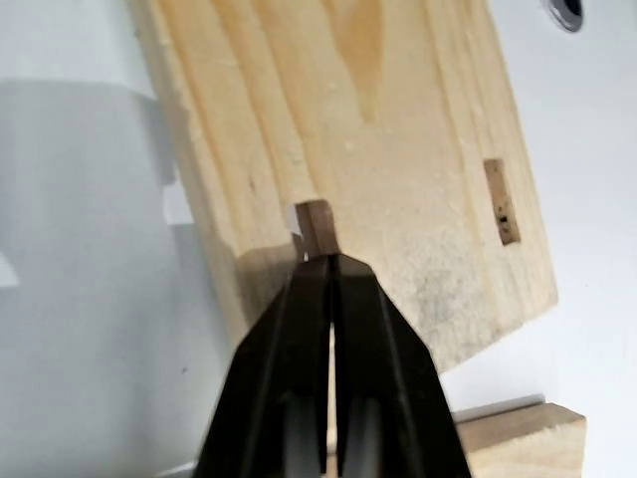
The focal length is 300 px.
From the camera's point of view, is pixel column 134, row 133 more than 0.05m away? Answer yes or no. Yes.
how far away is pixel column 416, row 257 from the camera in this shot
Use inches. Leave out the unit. 4.6
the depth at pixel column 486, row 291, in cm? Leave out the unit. 13.4
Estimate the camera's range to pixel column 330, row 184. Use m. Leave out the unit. 0.105
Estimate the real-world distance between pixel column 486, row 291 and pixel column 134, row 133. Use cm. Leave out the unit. 14.8
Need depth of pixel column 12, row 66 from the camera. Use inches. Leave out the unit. 3.3
